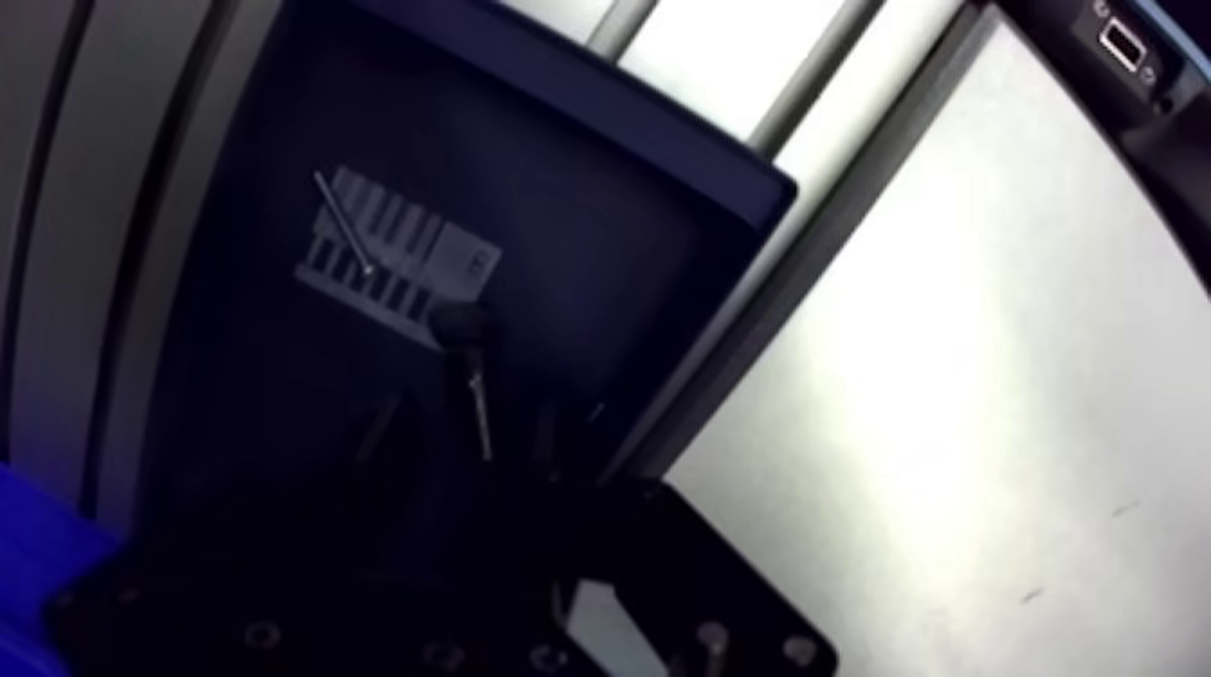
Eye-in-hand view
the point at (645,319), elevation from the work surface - 0 cm
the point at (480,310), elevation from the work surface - 0 cm
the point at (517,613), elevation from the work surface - 11 cm
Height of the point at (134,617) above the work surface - 12 cm
